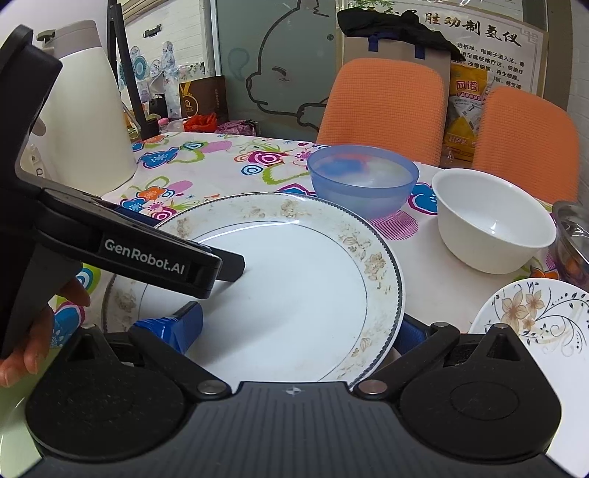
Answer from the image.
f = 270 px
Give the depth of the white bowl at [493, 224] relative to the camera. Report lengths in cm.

21.1 cm.

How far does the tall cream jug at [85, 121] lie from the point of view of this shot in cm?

24.4 cm.

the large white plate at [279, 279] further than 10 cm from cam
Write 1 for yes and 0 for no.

1

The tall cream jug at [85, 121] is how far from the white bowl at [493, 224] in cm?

47.2 cm.

